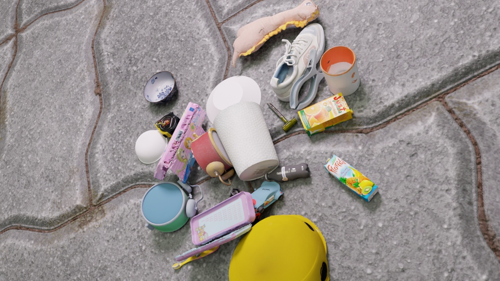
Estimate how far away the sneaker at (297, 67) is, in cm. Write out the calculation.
Opposite edges: (319, 24), (272, 88)
Real size parallel to the image plane ≈ 21.4 cm
Apparent size = √((319 - 272)² + (88 - 24)²) = 79 px
Focal length ≈ 360 px
Distance = focal length × real size / apparent size = 360 × 21.4 / 79 = 97.5 cm
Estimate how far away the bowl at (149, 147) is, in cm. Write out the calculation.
Opposite edges: (151, 130), (151, 163)
Real size parallel to the image plane ≈ 10.2 cm
Apparent size = 163 - 130 = 33 px
Distance = focal length × real size / apparent size = 360 × 10.2 / 33 = 111.3 cm
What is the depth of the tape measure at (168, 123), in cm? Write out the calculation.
Opposite edges: (177, 116), (160, 133)
Real size parallel to the image plane ≈ 7.1 cm
Apparent size = √((177 - 160)² + (133 - 116)²) = 24 px
Distance = focal length × real size / apparent size = 360 × 7.1 / 24 = 106.5 cm
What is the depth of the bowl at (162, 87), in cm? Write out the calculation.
Opposite edges: (143, 89), (177, 89)
Real size parallel to the image plane ≈ 10.6 cm
Apparent size = 177 - 143 = 34 px
Distance = focal length × real size / apparent size = 360 × 10.6 / 34 = 112.2 cm
